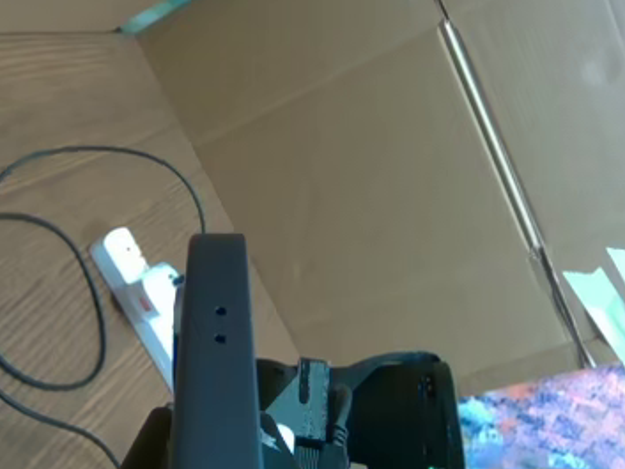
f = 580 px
camera-to-cardboard wall seen at (x=363, y=110) distance: 93 centimetres.
dist point (x=404, y=363) to the cardboard wall seen at (x=363, y=110): 69 centimetres.
nearer of point (x=29, y=245) and the socket seen at (x=135, y=276): Point (x=29, y=245).
camera-to-point (x=609, y=160) distance: 91 centimetres.
dist the socket seen at (x=135, y=276) to point (x=620, y=80): 72 centimetres.
point (x=404, y=363) camera distance: 29 centimetres.
